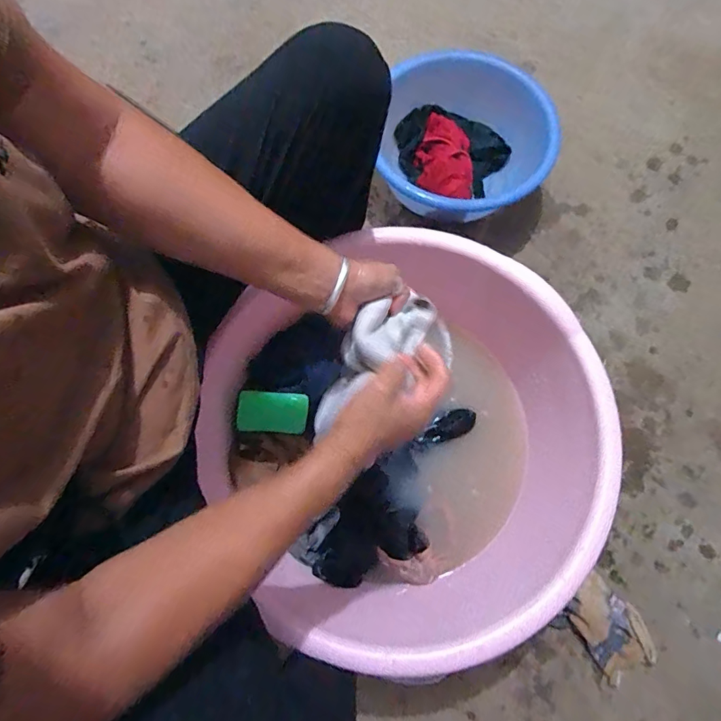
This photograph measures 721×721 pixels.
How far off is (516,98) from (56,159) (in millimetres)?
819

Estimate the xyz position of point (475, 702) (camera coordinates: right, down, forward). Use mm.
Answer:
(174, 519, 649)

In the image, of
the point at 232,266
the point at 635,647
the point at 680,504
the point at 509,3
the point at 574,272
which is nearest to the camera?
the point at 232,266

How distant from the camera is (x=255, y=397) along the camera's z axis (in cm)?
63.2

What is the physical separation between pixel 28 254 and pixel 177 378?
0.570 ft

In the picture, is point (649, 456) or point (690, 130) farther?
point (690, 130)

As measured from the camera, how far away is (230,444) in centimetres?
62.3

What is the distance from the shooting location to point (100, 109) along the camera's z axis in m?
0.295

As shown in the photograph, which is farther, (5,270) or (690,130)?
(690,130)

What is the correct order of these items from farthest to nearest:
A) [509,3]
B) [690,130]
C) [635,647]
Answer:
[509,3] > [690,130] > [635,647]

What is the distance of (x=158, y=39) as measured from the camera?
1.015 meters

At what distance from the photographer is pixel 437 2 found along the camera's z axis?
3.476ft

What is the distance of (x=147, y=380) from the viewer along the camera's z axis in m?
0.357

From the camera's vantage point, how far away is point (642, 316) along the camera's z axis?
0.825m

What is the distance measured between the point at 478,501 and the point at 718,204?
81.7cm

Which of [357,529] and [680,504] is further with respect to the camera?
[680,504]

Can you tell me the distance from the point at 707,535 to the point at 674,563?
77 mm

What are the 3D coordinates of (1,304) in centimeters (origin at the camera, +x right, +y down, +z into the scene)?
(-18.7, -2.9, 22.4)

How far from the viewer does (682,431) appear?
2.512 ft

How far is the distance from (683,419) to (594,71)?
813mm

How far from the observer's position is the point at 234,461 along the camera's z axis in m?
0.615

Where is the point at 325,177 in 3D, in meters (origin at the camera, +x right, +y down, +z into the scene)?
(-0.044, -0.230, 0.536)

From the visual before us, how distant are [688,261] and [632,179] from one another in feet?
0.689
